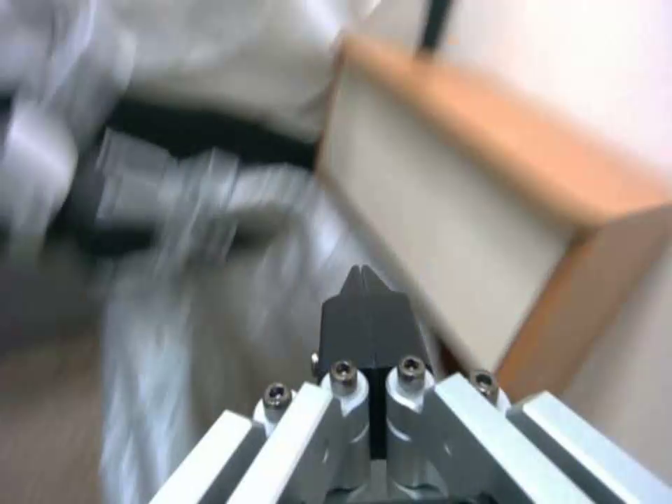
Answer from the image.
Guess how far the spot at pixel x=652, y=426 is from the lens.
505mm.

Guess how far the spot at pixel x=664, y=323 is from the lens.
481mm.

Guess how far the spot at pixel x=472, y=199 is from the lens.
354mm.

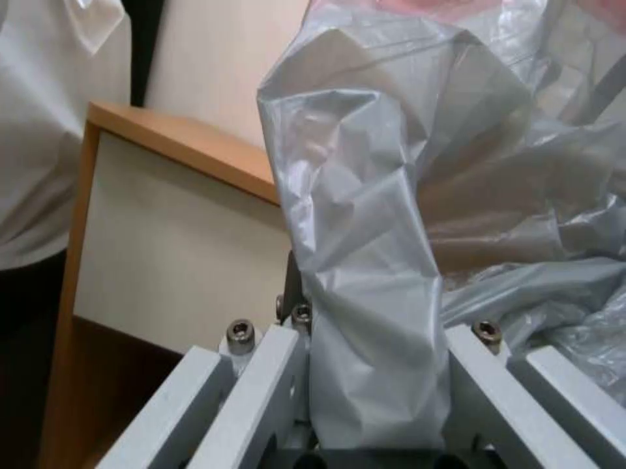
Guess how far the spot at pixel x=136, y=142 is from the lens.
290mm.

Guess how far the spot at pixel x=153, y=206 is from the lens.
308mm.

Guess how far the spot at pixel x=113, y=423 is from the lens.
500mm.

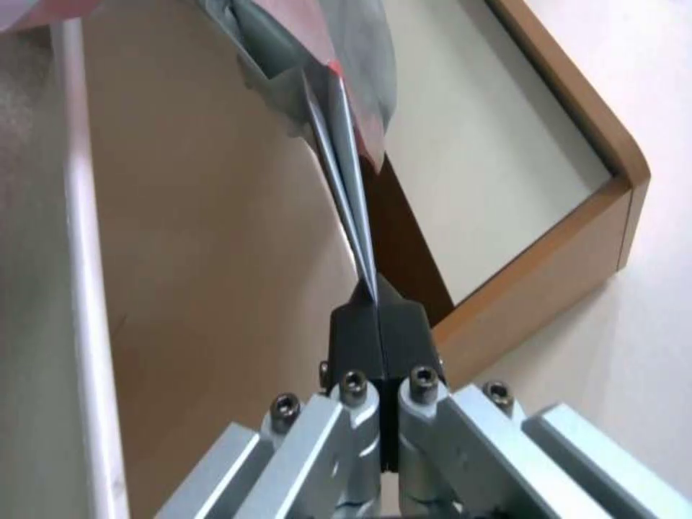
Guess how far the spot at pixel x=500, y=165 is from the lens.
324mm.

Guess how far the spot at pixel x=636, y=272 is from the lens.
506mm.

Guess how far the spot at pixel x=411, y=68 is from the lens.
394mm.

